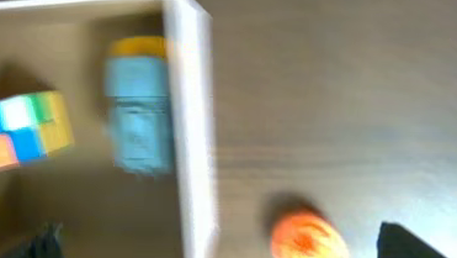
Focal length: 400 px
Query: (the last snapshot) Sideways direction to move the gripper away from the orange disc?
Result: left
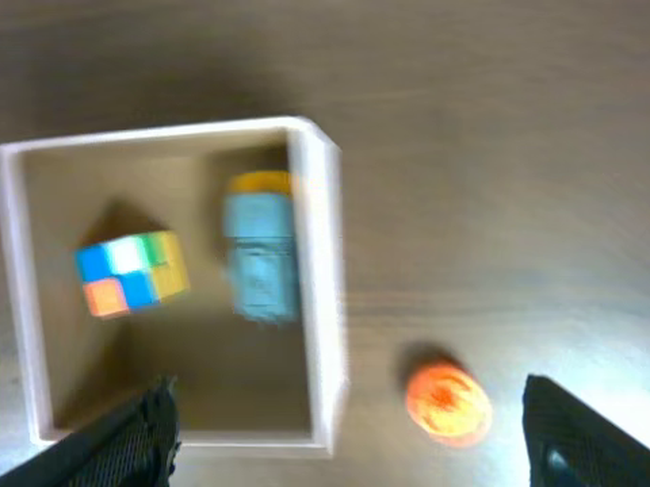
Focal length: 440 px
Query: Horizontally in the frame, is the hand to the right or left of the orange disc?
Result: left
